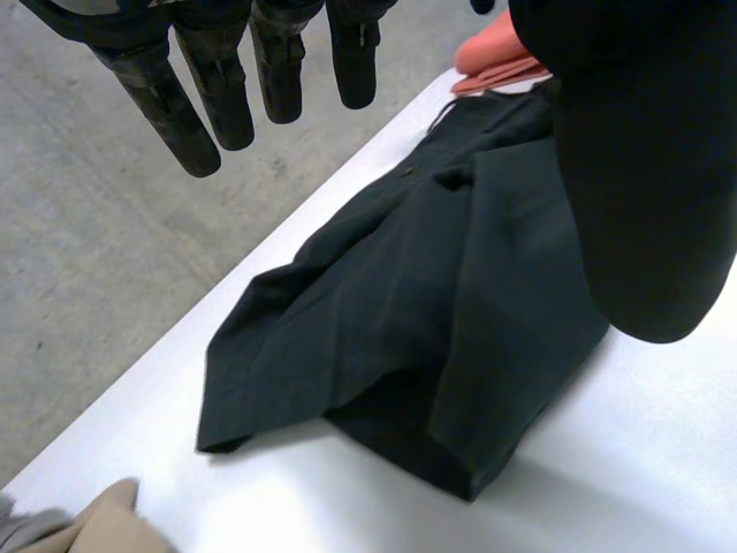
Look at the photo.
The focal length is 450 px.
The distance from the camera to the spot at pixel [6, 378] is 55.6 centimetres.
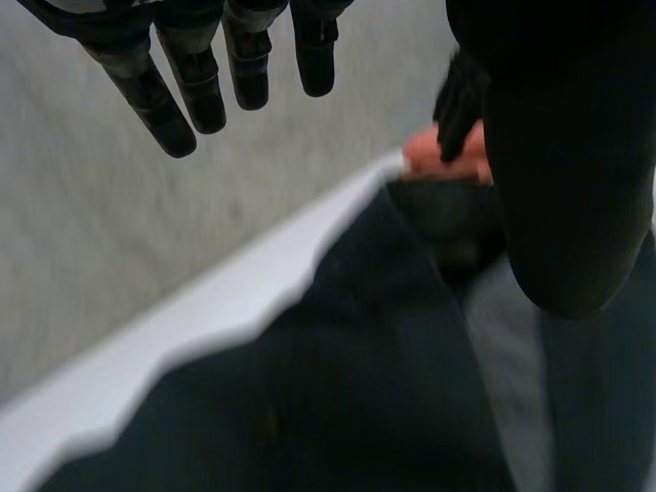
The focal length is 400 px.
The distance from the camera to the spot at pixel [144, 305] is 65.0 centimetres.
